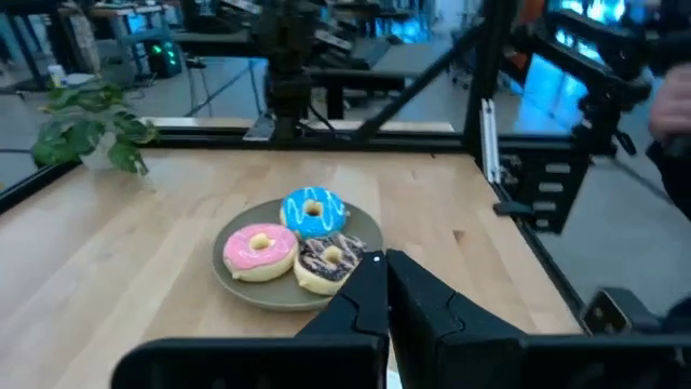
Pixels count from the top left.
Q1. How far away does point column 655, row 219 sit from the point where this was shot (cm)? No need to be exact. Reply in plain English.
A1. Point column 655, row 219 lies at roughly 219cm from the camera.

Q2. Looking at this photo, what's the depth of point column 279, row 254 (cm)? No need to be exact. Reply in plain English.
A2. The distance from the camera to point column 279, row 254 comes out to 39cm.

Q3. Point column 452, row 310 or point column 198, row 302, which one's closer? Reply in plain English.
A3. Of point column 452, row 310 and point column 198, row 302, the one nearer the lens is point column 452, row 310.

Q4. In the actual world, point column 655, row 219 is how far from point column 29, row 303 (cm)? No need to be exact. Reply in plain English.
A4. Taking depth into account, point column 655, row 219 and point column 29, row 303 are 292cm apart.

Q5. What is the depth value of point column 98, row 58 (cm)? No need to be exact. Reply in plain English.
A5. The range from the camera to point column 98, row 58 is 420cm.

